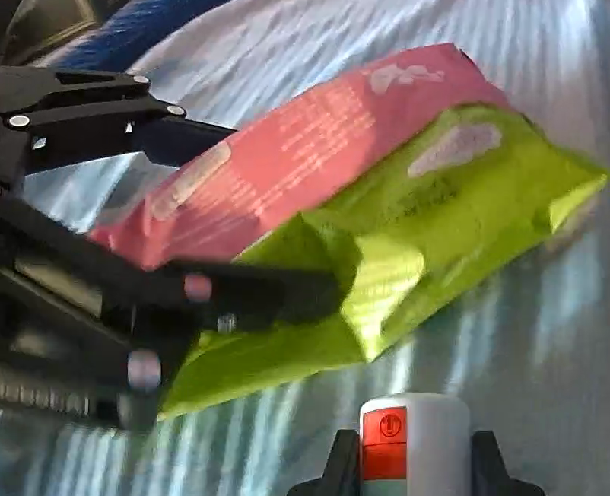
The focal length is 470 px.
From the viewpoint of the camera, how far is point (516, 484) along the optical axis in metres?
0.078

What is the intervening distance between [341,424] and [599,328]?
0.284ft

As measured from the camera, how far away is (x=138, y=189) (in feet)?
0.738

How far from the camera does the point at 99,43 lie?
32.0 centimetres

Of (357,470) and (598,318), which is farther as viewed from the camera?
(598,318)

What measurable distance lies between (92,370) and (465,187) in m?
0.103

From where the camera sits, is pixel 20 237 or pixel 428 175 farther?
pixel 428 175

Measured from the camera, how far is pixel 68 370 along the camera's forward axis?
0.272 feet

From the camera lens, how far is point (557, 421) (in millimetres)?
113

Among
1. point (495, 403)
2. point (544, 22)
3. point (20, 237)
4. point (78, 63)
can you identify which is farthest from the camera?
point (78, 63)

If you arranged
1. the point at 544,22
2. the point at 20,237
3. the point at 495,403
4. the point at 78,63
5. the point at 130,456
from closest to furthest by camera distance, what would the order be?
1. the point at 20,237
2. the point at 495,403
3. the point at 130,456
4. the point at 544,22
5. the point at 78,63

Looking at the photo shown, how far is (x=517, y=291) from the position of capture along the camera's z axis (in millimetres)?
140

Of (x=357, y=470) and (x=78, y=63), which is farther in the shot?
(x=78, y=63)

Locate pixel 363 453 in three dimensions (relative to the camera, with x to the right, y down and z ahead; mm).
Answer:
(12, 47, 100)

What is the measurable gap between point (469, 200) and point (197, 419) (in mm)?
108

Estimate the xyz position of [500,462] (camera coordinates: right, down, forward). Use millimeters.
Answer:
(41, 46, 88)

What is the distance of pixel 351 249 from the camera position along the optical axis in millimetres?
125

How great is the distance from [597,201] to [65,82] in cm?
21.0

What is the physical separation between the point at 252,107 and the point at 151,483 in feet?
0.597

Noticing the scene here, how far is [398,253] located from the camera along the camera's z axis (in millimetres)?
122

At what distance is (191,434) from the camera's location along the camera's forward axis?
0.143 meters

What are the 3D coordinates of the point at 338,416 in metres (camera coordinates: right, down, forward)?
(0.009, 0.050, 0.133)

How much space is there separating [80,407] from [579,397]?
0.130 metres
